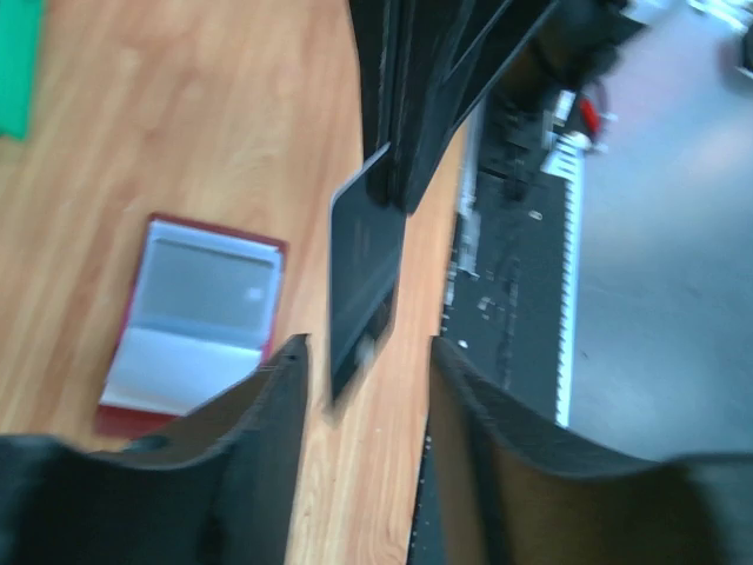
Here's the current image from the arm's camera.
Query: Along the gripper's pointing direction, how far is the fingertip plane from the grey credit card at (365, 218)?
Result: 0.017 meters
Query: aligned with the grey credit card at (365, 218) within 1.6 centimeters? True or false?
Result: false
